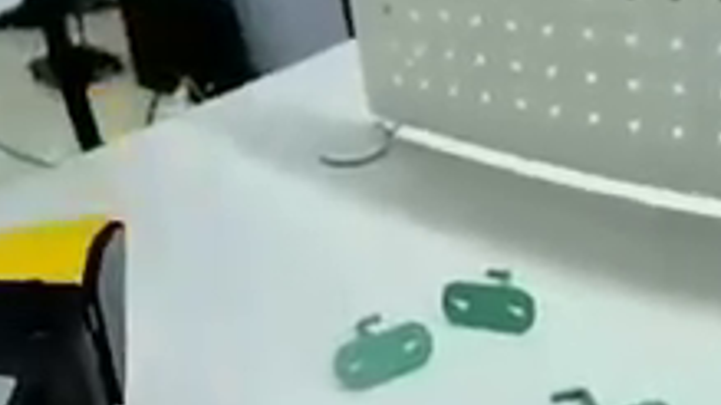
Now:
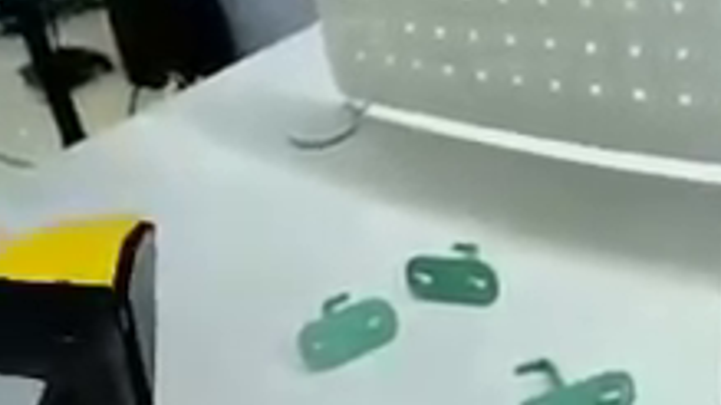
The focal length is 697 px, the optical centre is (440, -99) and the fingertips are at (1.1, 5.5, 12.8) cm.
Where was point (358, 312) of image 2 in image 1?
[395, 334]
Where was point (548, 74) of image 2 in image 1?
[584, 107]
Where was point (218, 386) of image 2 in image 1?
[255, 401]
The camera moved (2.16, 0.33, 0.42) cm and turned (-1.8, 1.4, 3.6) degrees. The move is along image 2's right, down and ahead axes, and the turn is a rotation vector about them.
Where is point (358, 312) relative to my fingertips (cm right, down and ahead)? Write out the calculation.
Same point in image 1: (395, 334)
Lens distortion: too large to triangulate
Depth: about 25.6 cm
Right of the camera: about -3.5 cm
Down from the camera: about 17.3 cm
Offset = (right, down, depth) - fingertips = (-3.5, 17.3, 25.6) - (1.1, 5.5, 12.8) = (-4.6, 11.8, 12.8) cm
Between the fingers? no
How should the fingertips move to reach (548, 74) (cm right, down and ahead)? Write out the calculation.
Same point in image 1: (584, 107)
Lens distortion: too large to triangulate
Depth: about 37.9 cm
Right of the camera: about 6.0 cm
Down from the camera: about 9.7 cm
Offset = (right, down, depth) - fingertips = (6.0, 9.7, 37.9) - (1.1, 5.5, 12.8) = (4.9, 4.2, 25.1) cm
Between the fingers? no
